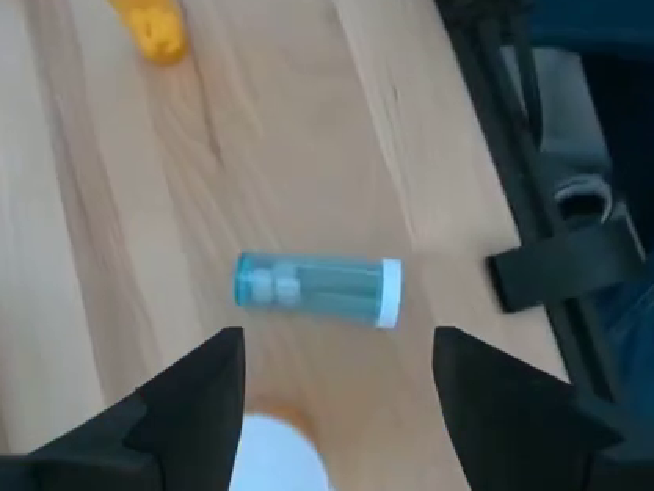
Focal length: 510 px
- Sweeping your eyes across the image from left to right, which do you reach first, the blue bottle at (339, 287) or the orange bottle at (160, 36)?
- the orange bottle
- Is it true that the orange bottle at (160, 36) is anywhere but the left half of the image?
- no
